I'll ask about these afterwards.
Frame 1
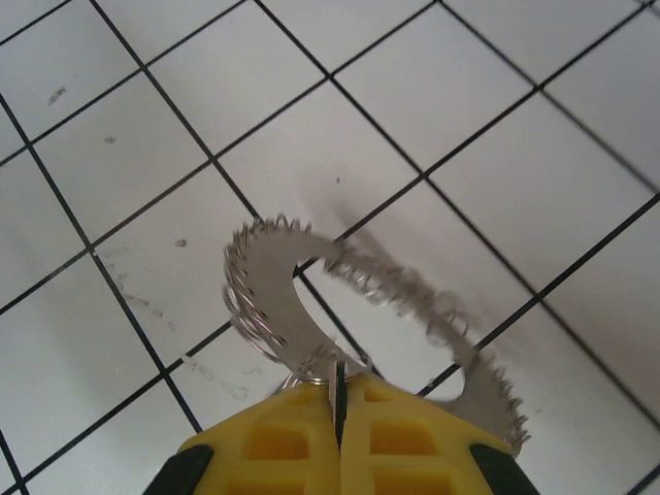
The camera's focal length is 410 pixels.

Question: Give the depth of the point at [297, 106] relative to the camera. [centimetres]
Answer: Roughly 28.2 cm from the viewpoint.

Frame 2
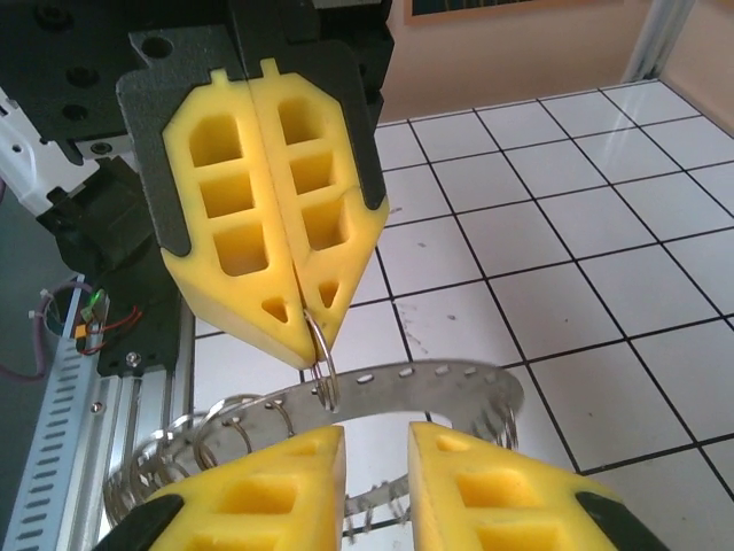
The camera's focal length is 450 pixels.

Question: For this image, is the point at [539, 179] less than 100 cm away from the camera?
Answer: Yes.

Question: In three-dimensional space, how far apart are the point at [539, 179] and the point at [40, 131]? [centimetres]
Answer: The distance is about 54.6 cm.

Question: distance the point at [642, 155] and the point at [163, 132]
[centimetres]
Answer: Best guess: 64.7 cm.

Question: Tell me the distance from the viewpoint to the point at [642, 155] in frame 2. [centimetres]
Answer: It's about 58.2 cm away.

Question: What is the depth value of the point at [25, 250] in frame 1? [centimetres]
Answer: 27.2 cm, roughly.

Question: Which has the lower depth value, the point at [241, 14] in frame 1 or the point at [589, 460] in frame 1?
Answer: The point at [589, 460] in frame 1 sits closer.

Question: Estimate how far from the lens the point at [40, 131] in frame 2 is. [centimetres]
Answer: Approximately 11.7 cm.

